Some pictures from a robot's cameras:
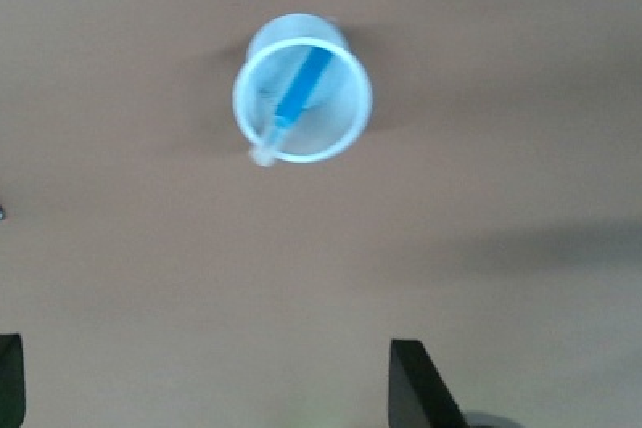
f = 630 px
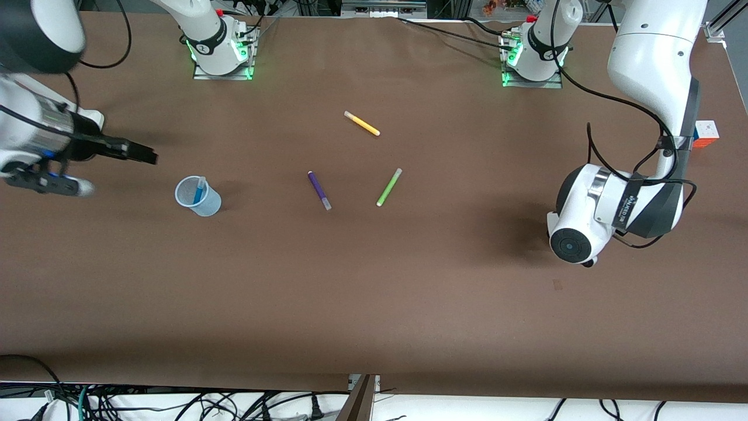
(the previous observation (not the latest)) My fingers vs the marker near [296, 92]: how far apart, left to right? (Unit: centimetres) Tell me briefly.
Should be 4.5 cm right.
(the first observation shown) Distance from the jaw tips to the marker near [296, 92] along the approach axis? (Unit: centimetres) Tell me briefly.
About 29.7 cm.
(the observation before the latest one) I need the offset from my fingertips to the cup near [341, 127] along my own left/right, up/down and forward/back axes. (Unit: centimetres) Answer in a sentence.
Go 7.8 cm right, 2.6 cm up and 29.3 cm forward.
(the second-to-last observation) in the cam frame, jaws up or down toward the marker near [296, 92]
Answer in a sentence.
Go up.
